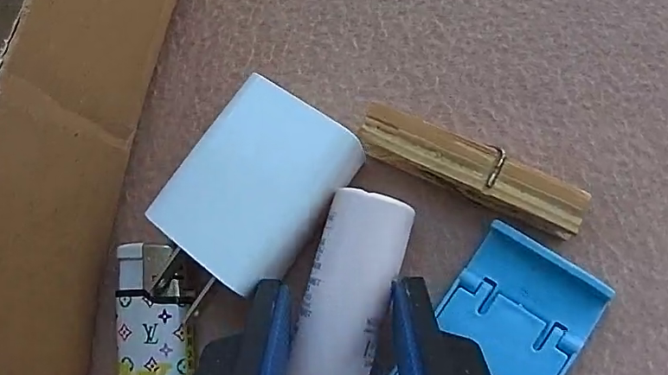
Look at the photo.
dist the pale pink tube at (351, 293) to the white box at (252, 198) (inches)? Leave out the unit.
1.2

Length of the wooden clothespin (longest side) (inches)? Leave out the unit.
2.3

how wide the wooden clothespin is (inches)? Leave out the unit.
0.5

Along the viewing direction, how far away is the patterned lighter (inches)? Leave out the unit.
5.1

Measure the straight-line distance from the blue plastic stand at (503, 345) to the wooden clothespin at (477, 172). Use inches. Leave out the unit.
1.7

